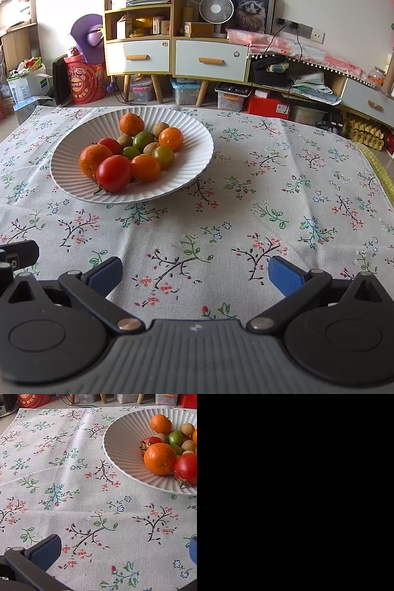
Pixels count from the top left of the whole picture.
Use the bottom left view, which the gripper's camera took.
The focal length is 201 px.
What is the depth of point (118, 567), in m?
0.201
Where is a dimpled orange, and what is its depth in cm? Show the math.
Position in the image: (159, 458)
Endpoints: (154, 474), (165, 443)
Span in the image = √((165 − 154)² + (474 − 443)²) = 33 px
Physical span ≈ 4.1 cm
Depth = focal length × physical span / span in the image = 201 × 4.1 / 33 = 25.0 cm
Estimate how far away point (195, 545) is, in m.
0.120
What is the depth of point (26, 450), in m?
0.336
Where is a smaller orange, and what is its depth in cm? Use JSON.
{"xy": [160, 423], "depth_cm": 30.1}
